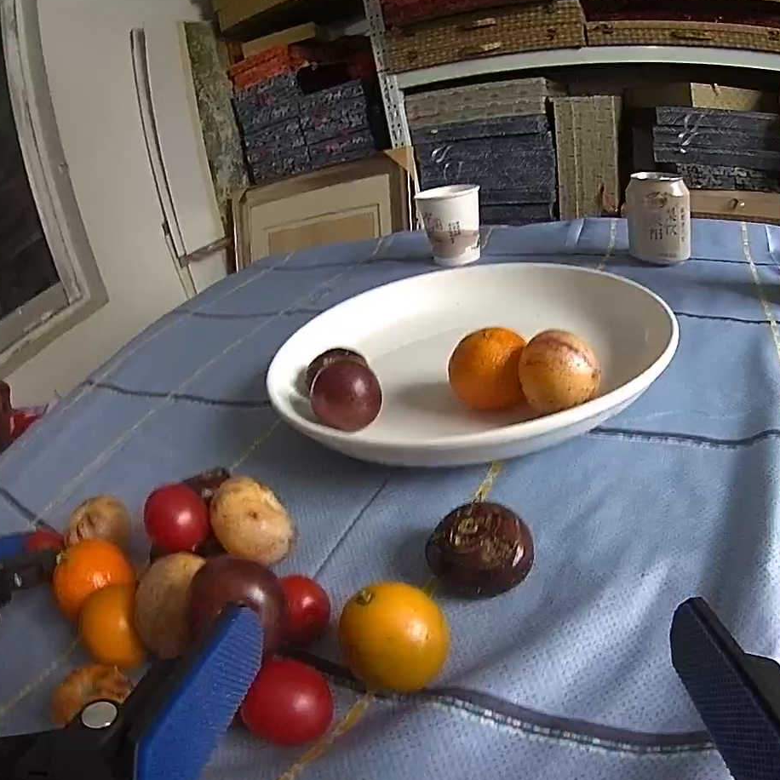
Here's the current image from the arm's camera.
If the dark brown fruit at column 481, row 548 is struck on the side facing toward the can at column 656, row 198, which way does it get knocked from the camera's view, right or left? left
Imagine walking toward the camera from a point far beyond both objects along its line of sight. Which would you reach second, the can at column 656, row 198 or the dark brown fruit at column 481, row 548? the dark brown fruit
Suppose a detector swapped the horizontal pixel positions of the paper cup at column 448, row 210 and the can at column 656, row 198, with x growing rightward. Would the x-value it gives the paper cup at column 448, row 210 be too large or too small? too large
